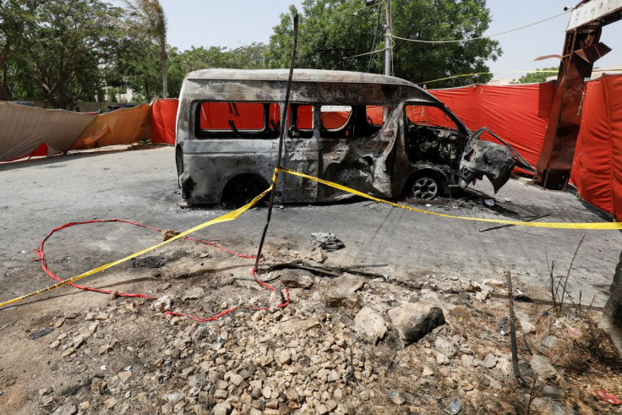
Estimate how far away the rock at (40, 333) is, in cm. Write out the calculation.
Opposite edges: (29, 337), (54, 328)
Physical size ≈ 21.9 cm
Size in the image = √((54 − 29)² + (337 − 328)²) = 27 px
Focal length ≈ 350 px
Distance = focal length × physical size ÷ size in the image = 350 × 21.9 ÷ 27 = 283.9 cm
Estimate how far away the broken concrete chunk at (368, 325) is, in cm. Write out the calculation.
Opposite edges: (355, 315), (386, 333)
Physical size ≈ 29.3 cm
Size in the image = √((386 − 355)² + (333 − 315)²) = 36 px
Distance = focal length × physical size ÷ size in the image = 350 × 29.3 ÷ 36 = 284.9 cm
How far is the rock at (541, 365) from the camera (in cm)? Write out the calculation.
Opposite edges: (533, 354), (551, 379)
Physical size ≈ 21.5 cm
Size in the image = √((551 − 533)² + (379 − 354)²) = 31 px
Distance = focal length × physical size ÷ size in the image = 350 × 21.5 ÷ 31 = 242.7 cm
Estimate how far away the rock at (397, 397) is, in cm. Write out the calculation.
Opposite edges: (389, 390), (402, 404)
Physical size ≈ 12.4 cm
Size in the image = √((402 − 389)² + (404 − 390)²) = 19 px
Distance = focal length × physical size ÷ size in the image = 350 × 12.4 ÷ 19 = 228.4 cm
